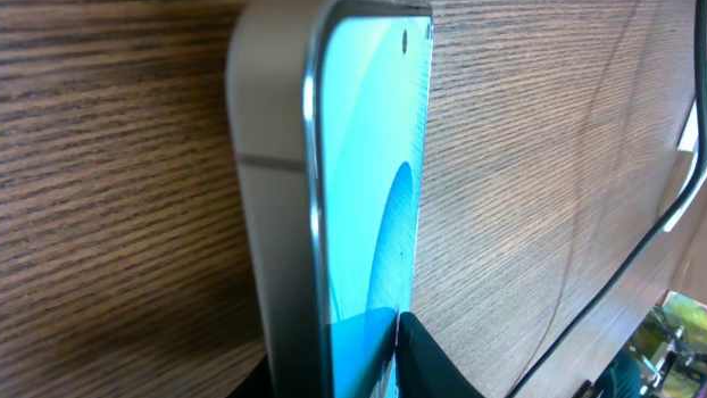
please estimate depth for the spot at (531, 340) Approximately 25 cm.
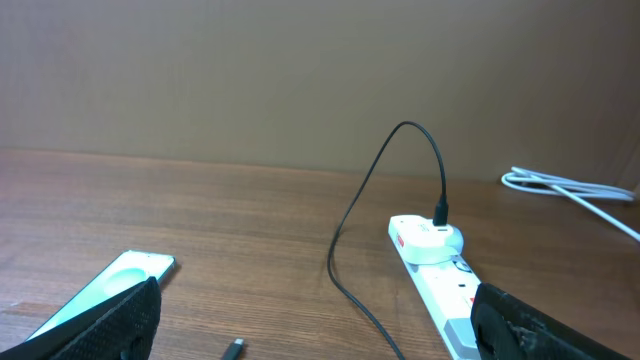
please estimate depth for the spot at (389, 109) Approximately 59 cm.
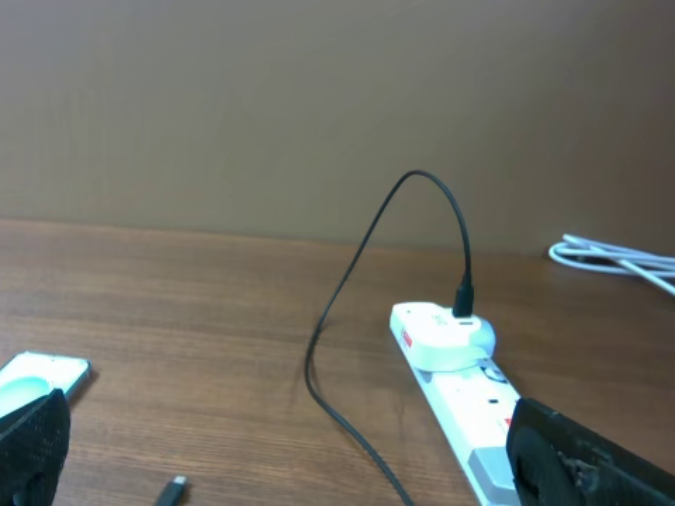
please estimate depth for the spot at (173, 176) Approximately 61 cm.
